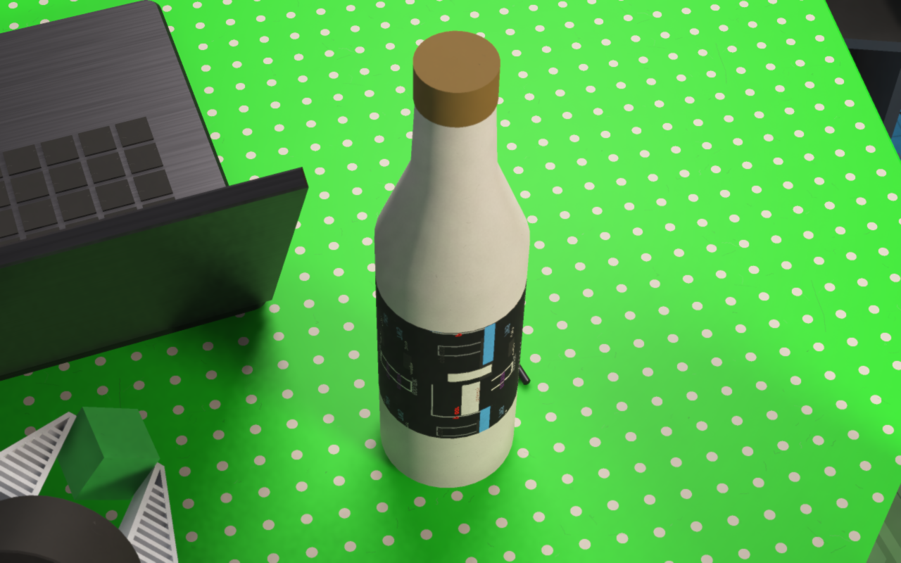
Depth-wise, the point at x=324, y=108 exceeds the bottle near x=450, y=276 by 0.25 meters.
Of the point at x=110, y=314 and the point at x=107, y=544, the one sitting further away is the point at x=110, y=314.
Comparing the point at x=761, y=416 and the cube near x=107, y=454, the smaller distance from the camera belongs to the cube near x=107, y=454.
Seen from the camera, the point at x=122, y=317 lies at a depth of 0.72 meters.
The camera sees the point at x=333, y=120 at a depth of 0.87 meters.
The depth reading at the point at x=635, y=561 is 0.72 meters.
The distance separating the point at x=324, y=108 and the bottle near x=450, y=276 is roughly 0.28 meters.
